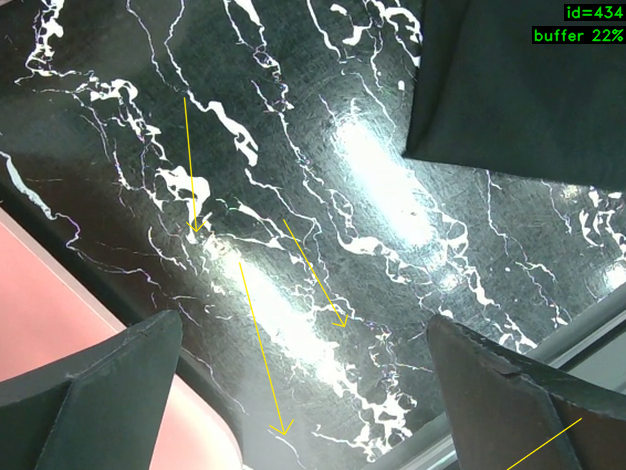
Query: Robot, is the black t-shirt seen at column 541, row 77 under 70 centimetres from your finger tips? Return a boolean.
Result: true
